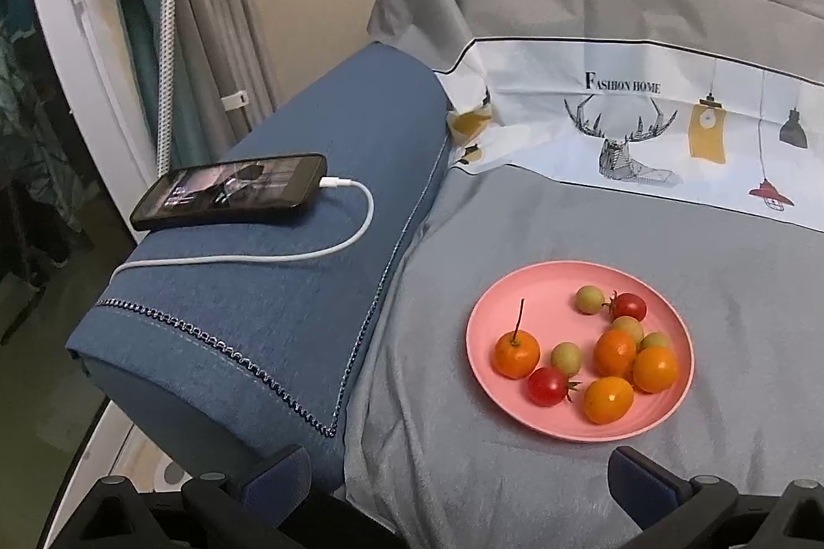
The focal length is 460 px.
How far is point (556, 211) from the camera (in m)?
0.542
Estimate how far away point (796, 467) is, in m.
0.301
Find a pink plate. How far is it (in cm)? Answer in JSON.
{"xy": [548, 284], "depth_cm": 44.4}
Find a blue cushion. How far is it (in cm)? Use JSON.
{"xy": [260, 348], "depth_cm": 25.9}
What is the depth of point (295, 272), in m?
0.295
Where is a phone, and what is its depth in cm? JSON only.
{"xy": [250, 190], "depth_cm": 30.4}
